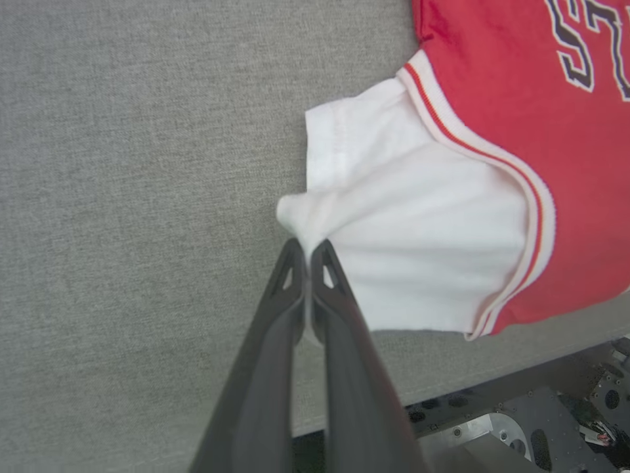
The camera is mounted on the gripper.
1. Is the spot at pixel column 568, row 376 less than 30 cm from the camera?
No.
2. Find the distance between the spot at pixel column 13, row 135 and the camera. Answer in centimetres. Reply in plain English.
From the lens, the spot at pixel column 13, row 135 is about 11.8 cm away.
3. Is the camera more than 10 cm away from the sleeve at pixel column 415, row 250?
Yes.
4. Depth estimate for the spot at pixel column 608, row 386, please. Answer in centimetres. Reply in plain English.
Seen from the camera, the spot at pixel column 608, row 386 lies at a depth of 39.2 cm.
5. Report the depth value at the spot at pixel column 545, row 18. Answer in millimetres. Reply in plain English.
In this image, the depth of the spot at pixel column 545, row 18 is roughly 177 mm.
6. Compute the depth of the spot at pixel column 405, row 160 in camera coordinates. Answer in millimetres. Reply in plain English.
In this image, the depth of the spot at pixel column 405, row 160 is roughly 152 mm.
